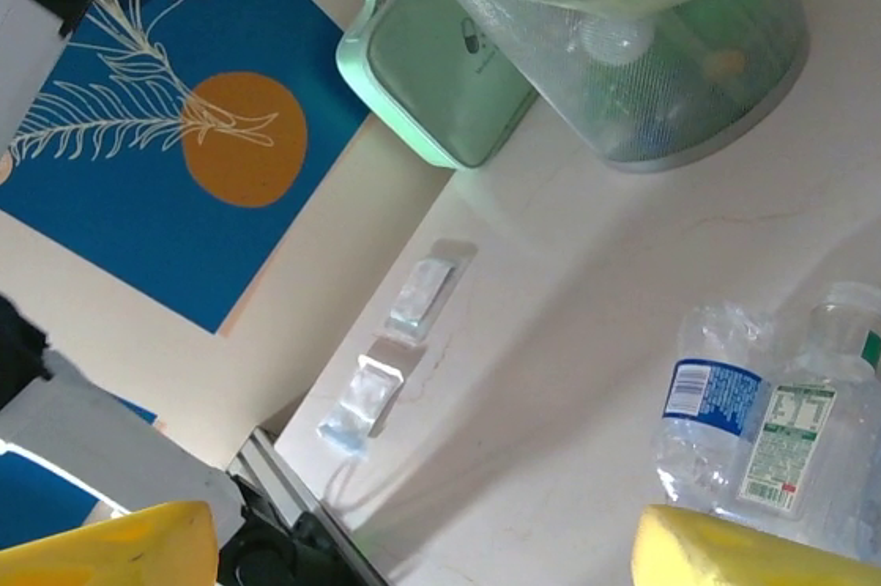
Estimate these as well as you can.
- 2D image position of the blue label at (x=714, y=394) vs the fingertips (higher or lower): higher
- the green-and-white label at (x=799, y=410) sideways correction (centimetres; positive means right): 20.4
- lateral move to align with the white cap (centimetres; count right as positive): 25.2
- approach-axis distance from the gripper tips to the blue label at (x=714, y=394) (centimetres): 24.5
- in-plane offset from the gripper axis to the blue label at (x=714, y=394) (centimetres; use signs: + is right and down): [17.8, 14.1]
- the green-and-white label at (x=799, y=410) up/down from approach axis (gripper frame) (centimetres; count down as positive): 12.5
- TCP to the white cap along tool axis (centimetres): 26.3
